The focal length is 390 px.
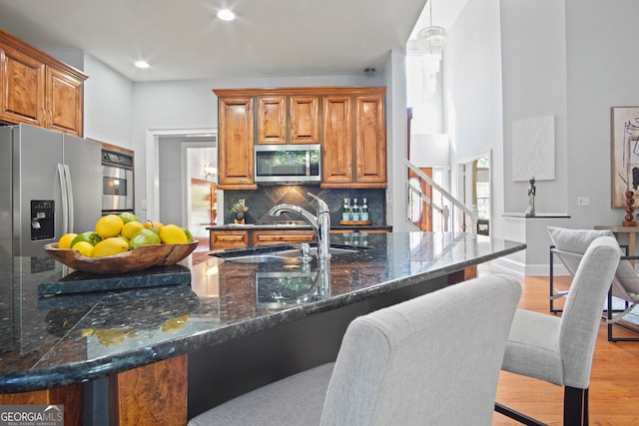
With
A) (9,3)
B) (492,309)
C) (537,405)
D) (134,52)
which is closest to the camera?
(492,309)

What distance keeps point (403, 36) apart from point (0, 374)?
4.04 m

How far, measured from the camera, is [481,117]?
6660 mm

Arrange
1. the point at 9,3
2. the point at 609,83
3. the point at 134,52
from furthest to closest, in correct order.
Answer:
the point at 609,83 → the point at 134,52 → the point at 9,3

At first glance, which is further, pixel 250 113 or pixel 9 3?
pixel 250 113

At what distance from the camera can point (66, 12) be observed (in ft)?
10.9

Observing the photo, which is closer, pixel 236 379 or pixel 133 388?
pixel 133 388

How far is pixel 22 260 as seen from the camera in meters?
1.62

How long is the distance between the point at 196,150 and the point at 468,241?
6.14 meters

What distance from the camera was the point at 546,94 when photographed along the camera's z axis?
548 centimetres

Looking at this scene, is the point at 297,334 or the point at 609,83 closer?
the point at 297,334

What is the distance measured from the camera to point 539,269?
5.29 m

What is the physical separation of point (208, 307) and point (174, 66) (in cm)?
444

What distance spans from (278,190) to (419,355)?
4324 mm

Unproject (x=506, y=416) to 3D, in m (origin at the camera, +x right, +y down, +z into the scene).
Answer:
(0.80, 0.87, 1.69)

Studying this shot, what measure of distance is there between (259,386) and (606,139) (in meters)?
6.07

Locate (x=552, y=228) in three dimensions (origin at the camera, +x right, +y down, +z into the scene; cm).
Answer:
(194, 13, 327)

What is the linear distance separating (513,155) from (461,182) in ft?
7.38

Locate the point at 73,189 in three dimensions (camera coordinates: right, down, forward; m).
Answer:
(-2.14, -0.21, 3.42)

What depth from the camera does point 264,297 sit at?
0.82 m

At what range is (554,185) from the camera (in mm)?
5449

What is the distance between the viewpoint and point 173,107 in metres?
5.02

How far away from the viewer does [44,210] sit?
3141 mm
